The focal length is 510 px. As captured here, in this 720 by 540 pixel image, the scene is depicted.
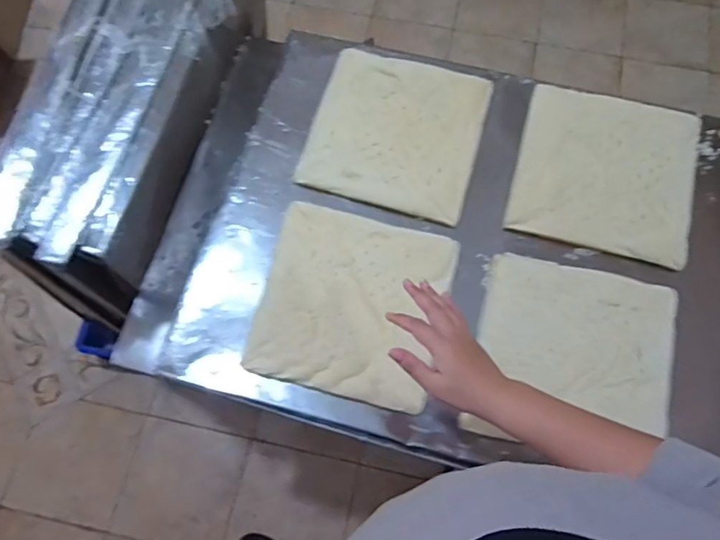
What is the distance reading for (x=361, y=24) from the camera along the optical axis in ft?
5.808

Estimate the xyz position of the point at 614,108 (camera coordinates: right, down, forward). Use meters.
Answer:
(0.379, -0.240, 0.745)

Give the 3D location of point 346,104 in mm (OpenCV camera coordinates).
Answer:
(-19, -257, 794)

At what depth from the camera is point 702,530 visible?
248 mm

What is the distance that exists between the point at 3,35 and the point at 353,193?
1.645m

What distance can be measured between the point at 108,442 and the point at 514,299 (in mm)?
1184

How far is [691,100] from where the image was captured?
5.210 ft

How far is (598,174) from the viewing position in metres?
0.739

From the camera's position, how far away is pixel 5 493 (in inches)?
53.42

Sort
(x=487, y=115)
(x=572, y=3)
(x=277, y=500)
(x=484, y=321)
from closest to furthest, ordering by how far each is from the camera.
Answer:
(x=484, y=321)
(x=487, y=115)
(x=277, y=500)
(x=572, y=3)

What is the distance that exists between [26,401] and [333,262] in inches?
47.10

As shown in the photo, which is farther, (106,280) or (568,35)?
(568,35)

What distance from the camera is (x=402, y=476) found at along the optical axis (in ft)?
4.302

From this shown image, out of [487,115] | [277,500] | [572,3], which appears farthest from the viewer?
[572,3]

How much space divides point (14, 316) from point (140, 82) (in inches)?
45.06

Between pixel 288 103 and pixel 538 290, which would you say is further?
pixel 288 103

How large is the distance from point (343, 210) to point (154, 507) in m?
1.028

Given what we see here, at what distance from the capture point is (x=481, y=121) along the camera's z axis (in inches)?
30.64

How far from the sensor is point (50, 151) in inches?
25.86

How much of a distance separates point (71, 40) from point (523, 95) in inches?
25.67

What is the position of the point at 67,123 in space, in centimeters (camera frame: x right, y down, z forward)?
(-36.9, -18.5, 66.2)

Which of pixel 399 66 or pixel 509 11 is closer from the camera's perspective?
pixel 399 66

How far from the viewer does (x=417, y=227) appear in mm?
749
